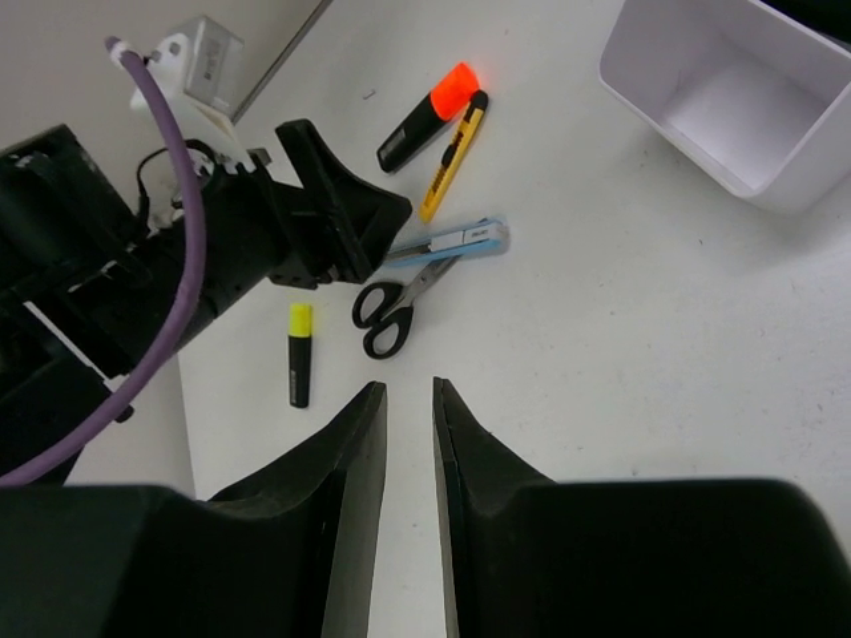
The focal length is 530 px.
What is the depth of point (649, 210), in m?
0.286
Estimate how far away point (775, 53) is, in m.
0.209
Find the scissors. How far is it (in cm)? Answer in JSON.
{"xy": [394, 311], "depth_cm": 42.6}
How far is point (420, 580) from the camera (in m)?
0.418
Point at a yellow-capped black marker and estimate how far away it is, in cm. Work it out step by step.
Position in the image: (299, 311)
Endpoints: (300, 303), (300, 407)
Span in pixels = 407 − 303 = 104 px
True span ≈ 10.3 cm
Distance = focal length × true span ÷ span in pixels = 530 × 10.3 ÷ 104 = 52.5 cm
